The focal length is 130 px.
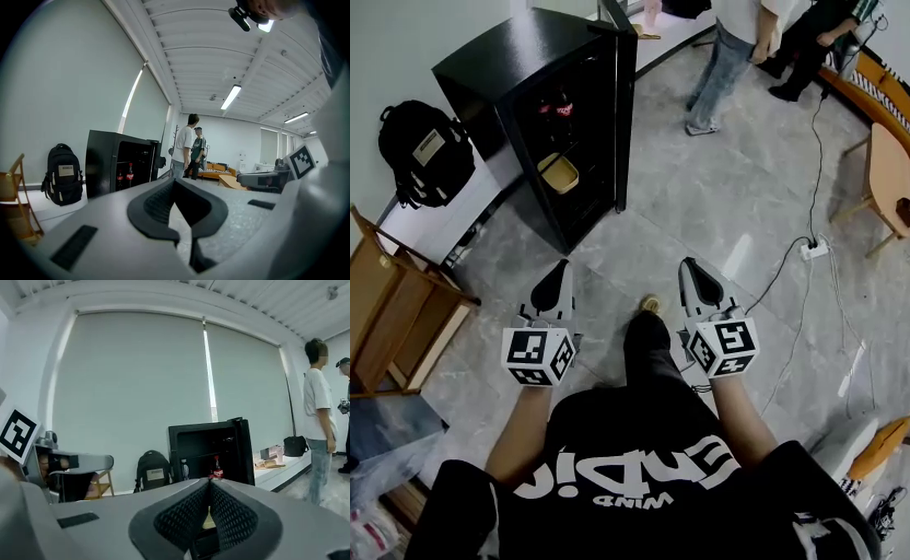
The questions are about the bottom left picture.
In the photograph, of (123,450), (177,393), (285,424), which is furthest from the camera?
(285,424)

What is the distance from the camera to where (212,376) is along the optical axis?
1420 millimetres

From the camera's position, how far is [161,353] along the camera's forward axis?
4.441ft

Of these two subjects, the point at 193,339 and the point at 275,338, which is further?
the point at 275,338

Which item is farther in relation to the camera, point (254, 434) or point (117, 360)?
point (254, 434)

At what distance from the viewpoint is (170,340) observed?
4.537 ft

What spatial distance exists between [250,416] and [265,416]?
31.9 cm

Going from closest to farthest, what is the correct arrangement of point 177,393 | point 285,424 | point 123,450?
point 123,450 < point 177,393 < point 285,424

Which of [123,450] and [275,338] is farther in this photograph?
[275,338]

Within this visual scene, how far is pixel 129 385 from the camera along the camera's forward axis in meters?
1.27

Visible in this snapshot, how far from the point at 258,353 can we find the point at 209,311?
3.418 feet

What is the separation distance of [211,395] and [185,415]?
0.40 metres

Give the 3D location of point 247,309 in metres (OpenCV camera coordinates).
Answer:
(1.002, -1.752, 1.337)

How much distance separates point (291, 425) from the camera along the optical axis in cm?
164.7

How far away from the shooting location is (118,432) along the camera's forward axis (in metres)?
1.23

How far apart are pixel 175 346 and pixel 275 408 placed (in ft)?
5.80

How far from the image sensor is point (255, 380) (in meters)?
1.55

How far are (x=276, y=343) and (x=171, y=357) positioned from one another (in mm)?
2173

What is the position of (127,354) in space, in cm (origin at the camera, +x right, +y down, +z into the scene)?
(-53.6, -68.0, 129.3)

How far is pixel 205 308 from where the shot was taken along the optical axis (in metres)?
1.35

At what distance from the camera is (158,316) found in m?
1.39

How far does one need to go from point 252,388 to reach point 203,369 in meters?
0.78

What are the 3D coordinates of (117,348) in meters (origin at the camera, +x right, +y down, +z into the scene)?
(-0.660, -0.756, 1.280)
